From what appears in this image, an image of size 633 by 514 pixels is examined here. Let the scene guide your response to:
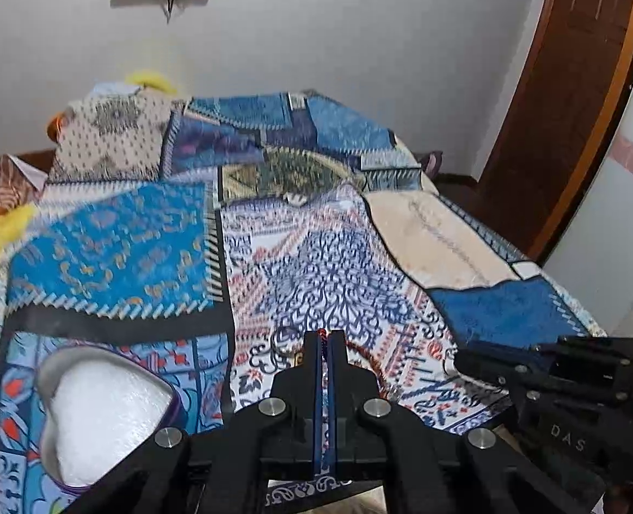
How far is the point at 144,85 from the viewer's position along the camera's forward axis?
1.165 meters

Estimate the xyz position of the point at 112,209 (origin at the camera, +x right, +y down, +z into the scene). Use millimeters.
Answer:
(-239, -56, 336)

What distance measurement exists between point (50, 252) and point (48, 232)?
3.4 centimetres

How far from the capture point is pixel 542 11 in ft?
4.316

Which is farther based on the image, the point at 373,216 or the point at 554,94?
the point at 554,94

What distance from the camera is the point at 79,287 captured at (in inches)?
9.43

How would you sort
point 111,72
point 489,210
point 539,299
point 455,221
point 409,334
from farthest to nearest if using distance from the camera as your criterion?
1. point 489,210
2. point 111,72
3. point 455,221
4. point 539,299
5. point 409,334

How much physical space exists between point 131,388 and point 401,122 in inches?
74.56

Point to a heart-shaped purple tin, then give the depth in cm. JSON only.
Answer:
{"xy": [108, 413], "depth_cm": 15.8}

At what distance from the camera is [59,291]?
22.4 cm

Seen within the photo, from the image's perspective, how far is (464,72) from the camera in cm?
162.7

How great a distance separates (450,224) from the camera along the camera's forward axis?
16.75 inches

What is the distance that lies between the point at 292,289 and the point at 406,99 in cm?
175.2

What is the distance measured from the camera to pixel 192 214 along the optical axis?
13.97 inches

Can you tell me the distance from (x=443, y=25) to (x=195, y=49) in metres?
1.274

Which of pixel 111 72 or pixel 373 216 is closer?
pixel 373 216

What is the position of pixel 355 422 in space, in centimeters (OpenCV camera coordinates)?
(1.0, 4.3, 7.8)

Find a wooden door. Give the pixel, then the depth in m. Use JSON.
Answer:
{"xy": [565, 86], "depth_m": 1.301}

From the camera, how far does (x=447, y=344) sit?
0.232 metres
